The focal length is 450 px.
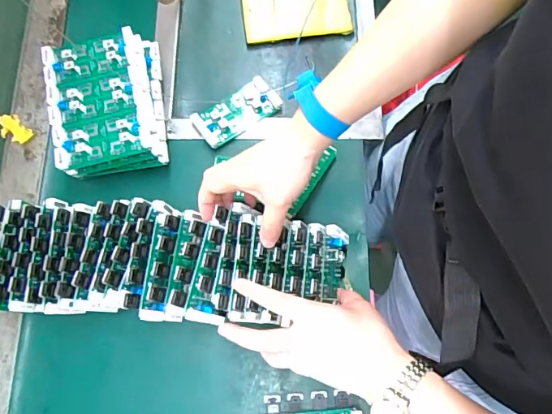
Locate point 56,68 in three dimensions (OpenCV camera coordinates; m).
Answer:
(-0.258, -0.163, 0.534)

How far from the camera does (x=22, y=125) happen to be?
562mm

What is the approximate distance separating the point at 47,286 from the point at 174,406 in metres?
0.184

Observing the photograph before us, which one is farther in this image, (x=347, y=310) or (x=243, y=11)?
(x=243, y=11)

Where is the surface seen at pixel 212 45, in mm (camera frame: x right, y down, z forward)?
(-86, -219, 614)

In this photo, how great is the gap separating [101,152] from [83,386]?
0.843ft

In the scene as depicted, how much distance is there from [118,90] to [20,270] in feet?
0.734

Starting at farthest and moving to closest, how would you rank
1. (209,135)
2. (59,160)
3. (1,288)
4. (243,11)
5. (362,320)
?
(243,11) → (209,135) → (59,160) → (1,288) → (362,320)

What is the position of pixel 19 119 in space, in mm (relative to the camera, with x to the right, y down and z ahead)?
(-318, -108, 564)

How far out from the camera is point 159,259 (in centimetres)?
46.8

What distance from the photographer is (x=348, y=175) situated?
573 millimetres

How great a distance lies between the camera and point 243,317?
0.450 m

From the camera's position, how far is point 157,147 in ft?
1.689

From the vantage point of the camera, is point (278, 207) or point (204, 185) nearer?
point (278, 207)

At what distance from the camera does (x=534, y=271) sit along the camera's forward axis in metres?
0.212

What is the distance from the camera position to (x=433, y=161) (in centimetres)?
36.0

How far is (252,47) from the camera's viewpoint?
2.013ft

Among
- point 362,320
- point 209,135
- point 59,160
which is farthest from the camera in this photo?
point 209,135

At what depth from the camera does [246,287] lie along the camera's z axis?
0.421 metres

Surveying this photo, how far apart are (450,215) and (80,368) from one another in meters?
0.415

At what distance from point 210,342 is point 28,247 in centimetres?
21.3

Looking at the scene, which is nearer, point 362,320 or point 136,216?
point 362,320

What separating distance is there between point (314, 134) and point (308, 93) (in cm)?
3.7
